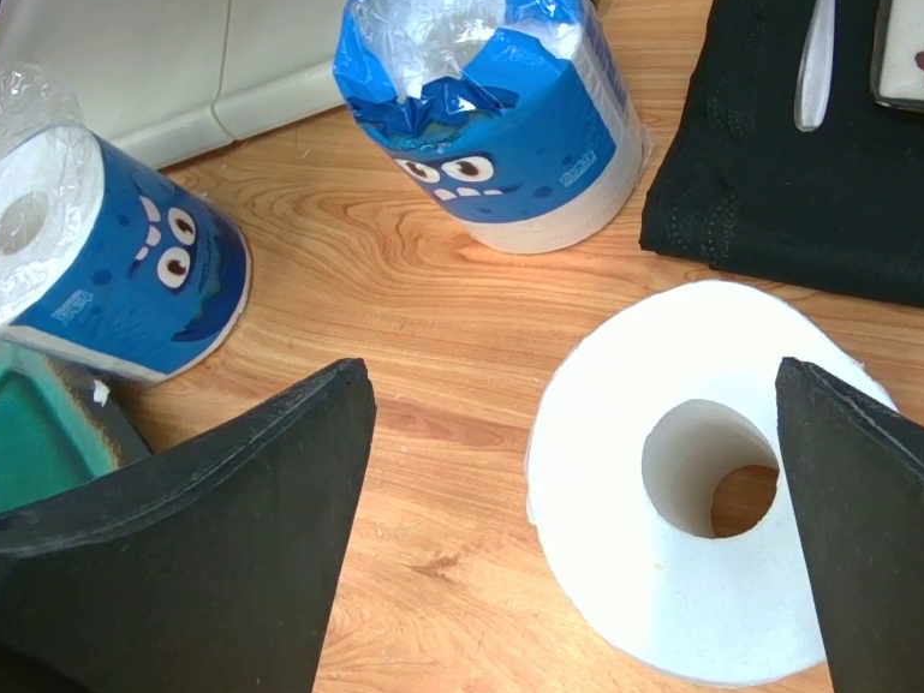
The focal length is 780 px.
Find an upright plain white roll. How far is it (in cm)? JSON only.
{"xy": [609, 490], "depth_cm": 22.2}
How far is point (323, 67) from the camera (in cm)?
45.9
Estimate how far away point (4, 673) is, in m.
0.06
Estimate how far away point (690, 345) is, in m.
0.23
